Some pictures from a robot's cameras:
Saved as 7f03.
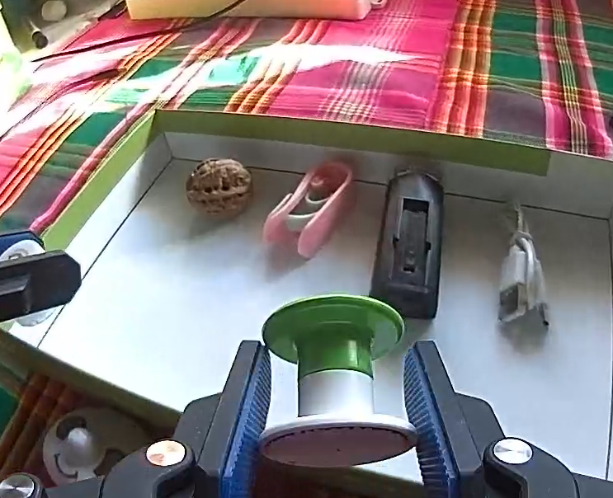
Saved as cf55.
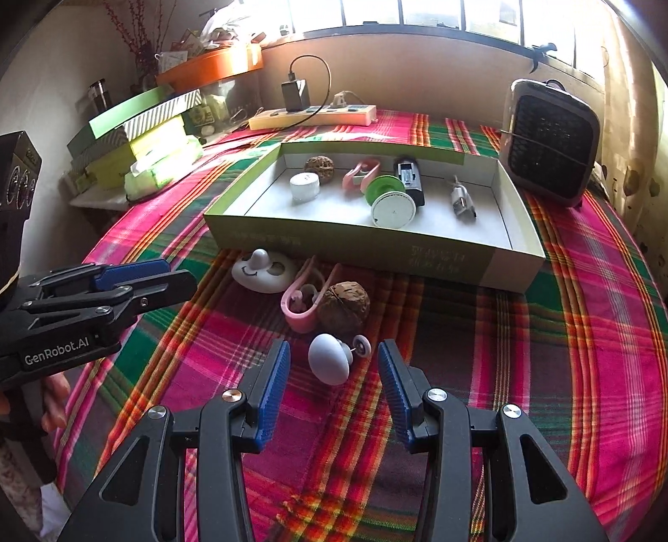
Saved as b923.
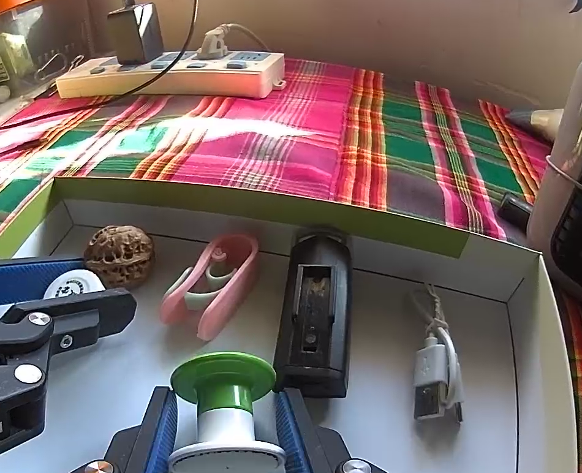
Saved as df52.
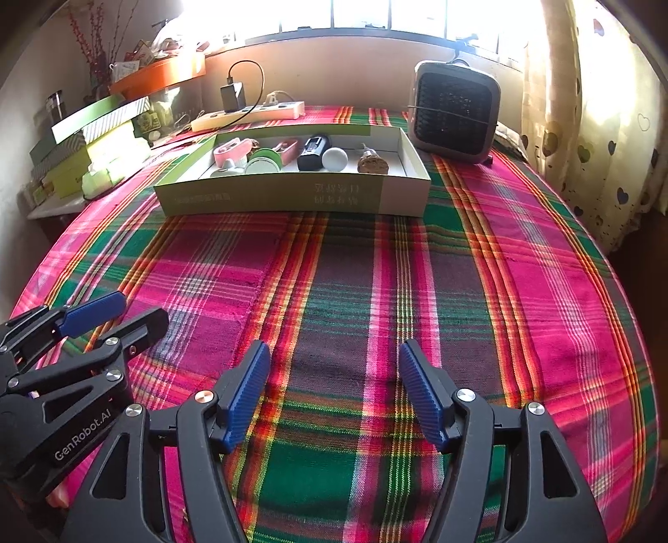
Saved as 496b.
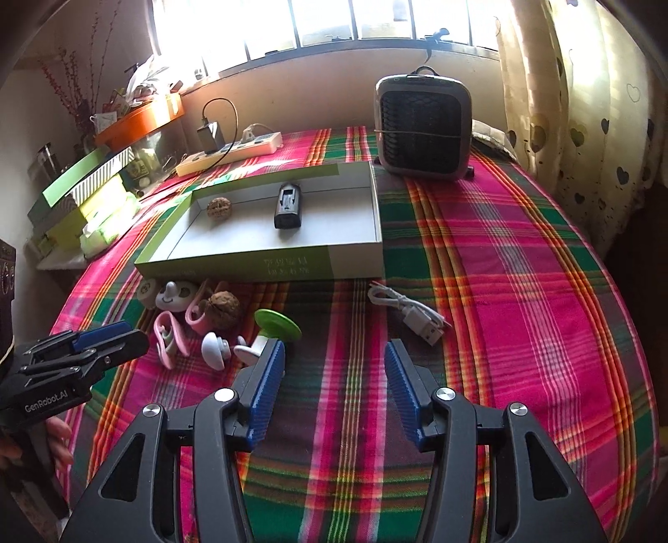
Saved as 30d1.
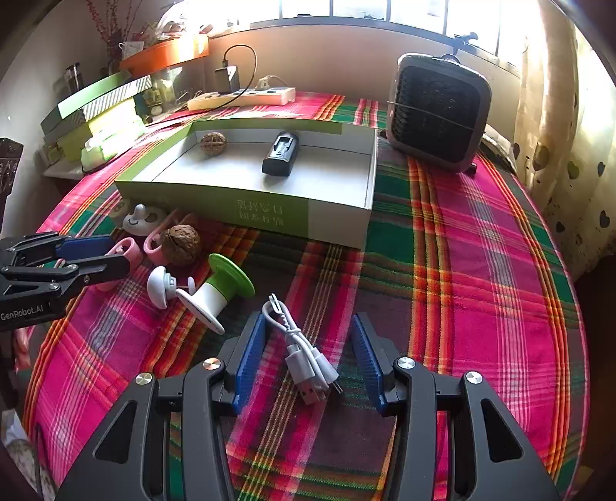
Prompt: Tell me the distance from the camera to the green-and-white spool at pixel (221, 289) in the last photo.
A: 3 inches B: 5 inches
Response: B: 5 inches

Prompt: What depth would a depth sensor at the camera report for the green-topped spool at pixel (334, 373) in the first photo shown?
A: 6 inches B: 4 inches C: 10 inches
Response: B: 4 inches

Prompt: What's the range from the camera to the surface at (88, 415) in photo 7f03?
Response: 7 inches.

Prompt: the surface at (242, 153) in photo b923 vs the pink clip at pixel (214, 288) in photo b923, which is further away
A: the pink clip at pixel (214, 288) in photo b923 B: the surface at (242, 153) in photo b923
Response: B: the surface at (242, 153) in photo b923

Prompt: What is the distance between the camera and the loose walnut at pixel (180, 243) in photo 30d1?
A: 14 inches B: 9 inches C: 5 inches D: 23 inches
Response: C: 5 inches

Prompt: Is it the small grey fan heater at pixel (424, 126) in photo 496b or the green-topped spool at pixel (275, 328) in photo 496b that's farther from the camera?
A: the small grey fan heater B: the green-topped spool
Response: A: the small grey fan heater

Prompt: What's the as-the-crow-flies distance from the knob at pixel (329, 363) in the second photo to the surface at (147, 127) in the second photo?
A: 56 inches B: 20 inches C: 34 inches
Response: B: 20 inches

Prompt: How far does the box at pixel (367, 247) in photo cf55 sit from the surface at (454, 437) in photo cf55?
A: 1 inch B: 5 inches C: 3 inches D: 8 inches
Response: B: 5 inches

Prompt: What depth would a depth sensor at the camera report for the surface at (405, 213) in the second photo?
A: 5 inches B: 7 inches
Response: B: 7 inches

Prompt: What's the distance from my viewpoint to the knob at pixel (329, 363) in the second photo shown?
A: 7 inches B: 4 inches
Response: B: 4 inches

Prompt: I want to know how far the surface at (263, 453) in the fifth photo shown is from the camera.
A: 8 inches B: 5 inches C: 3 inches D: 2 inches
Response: B: 5 inches

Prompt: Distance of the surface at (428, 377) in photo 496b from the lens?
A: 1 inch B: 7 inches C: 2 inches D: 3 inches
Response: D: 3 inches

